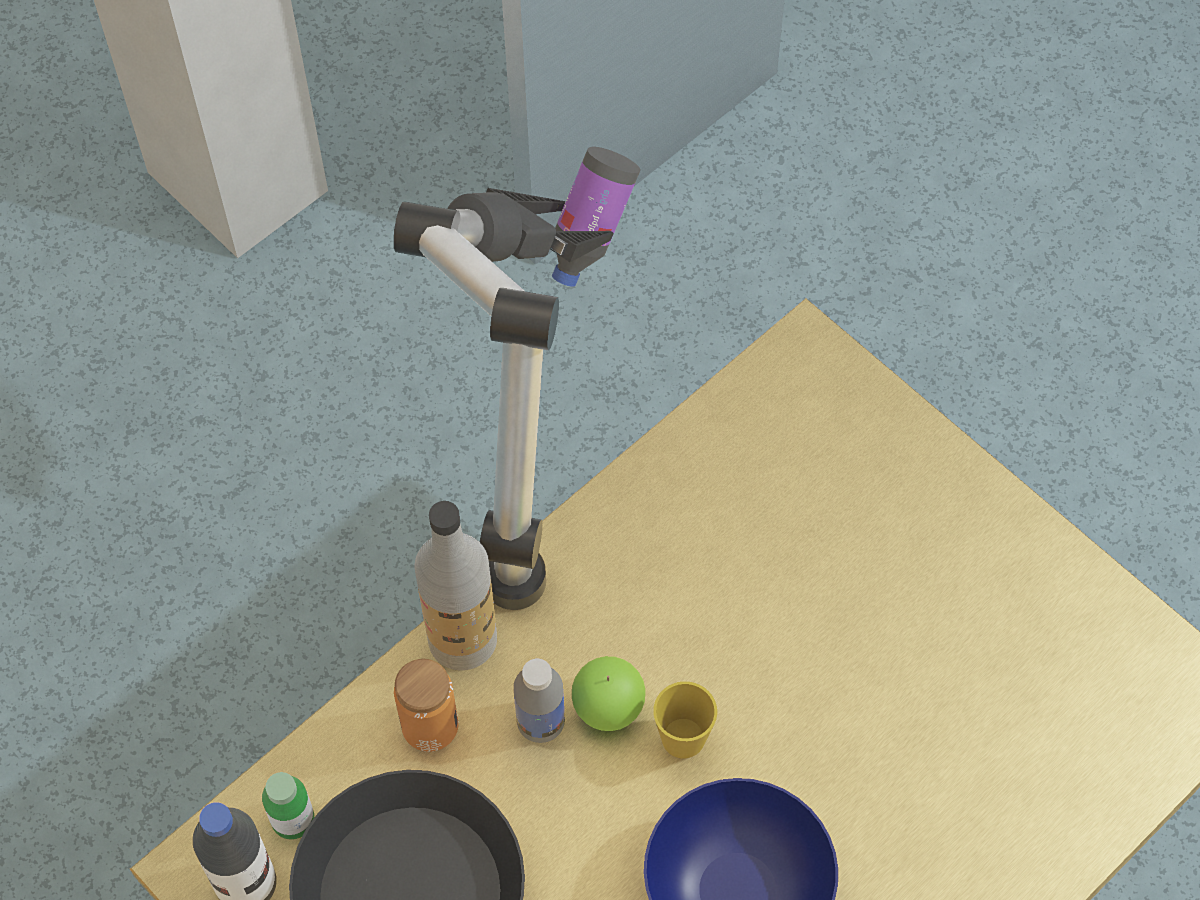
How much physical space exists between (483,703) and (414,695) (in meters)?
0.143

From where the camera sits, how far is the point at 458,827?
92.34 inches

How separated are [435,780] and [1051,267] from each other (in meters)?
1.497

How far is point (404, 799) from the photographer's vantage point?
7.709 feet

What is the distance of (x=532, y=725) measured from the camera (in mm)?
2352

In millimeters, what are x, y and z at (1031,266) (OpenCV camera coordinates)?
(654, -278, 3394)

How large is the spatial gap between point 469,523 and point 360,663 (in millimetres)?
260

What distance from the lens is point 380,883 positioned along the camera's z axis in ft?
7.602

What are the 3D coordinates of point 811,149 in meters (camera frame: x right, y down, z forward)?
(0.331, -0.470, 3.500)

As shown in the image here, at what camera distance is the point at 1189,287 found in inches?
132.84

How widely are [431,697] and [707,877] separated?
0.342 m

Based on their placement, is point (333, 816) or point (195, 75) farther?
point (195, 75)

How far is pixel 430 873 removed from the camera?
7.617ft

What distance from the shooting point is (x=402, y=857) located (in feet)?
7.645

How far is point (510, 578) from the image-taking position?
95.56 inches

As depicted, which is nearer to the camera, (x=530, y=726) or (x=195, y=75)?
(x=530, y=726)

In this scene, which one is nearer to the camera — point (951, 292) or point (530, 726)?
point (530, 726)
